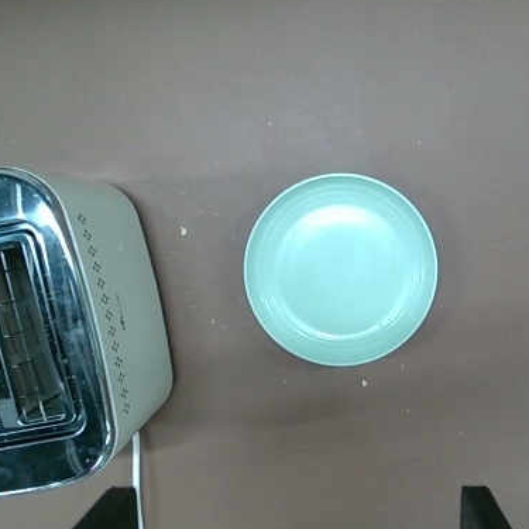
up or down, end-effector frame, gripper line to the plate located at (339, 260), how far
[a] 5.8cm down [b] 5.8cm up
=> b
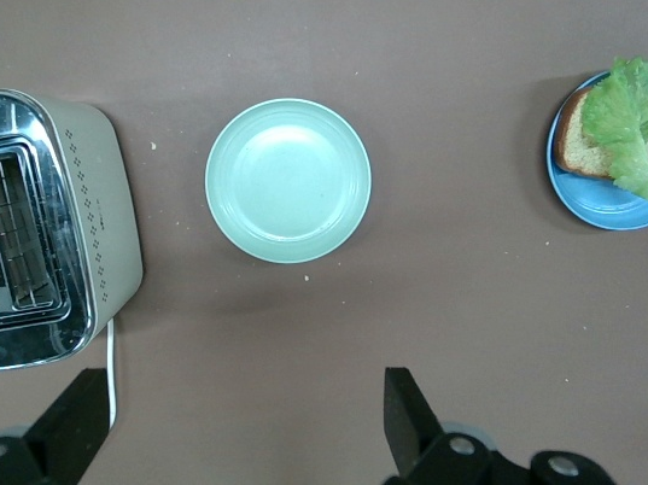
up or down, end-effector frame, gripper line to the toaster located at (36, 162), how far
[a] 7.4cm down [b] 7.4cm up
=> b
